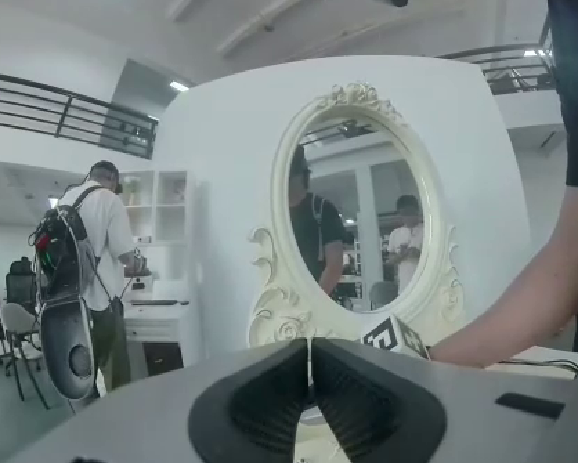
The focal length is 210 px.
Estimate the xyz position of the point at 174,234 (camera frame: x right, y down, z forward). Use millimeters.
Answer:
(-994, 18, 1708)

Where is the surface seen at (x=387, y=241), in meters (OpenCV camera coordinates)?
(0.304, 0.028, 0.600)

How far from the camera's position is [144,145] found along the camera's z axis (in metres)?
3.124

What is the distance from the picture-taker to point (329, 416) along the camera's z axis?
0.083 meters

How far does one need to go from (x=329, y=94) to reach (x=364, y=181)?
10.76 inches

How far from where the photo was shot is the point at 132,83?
288.0 centimetres

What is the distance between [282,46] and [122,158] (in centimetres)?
418.8

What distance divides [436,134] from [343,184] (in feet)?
2.120

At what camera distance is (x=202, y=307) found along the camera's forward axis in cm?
181.8

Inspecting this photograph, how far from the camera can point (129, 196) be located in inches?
63.10

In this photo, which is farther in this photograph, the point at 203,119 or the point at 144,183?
the point at 203,119

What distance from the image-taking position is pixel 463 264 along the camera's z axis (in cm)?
67.8

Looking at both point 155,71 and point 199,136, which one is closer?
point 199,136

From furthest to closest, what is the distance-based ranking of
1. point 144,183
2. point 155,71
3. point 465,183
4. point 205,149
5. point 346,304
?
point 155,71 → point 205,149 → point 144,183 → point 465,183 → point 346,304

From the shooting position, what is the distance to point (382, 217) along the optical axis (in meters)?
0.608

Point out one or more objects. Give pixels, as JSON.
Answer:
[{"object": "ornate white oval mirror", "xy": [364, 216]}]

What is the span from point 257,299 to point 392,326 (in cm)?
28.1

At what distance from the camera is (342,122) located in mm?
578
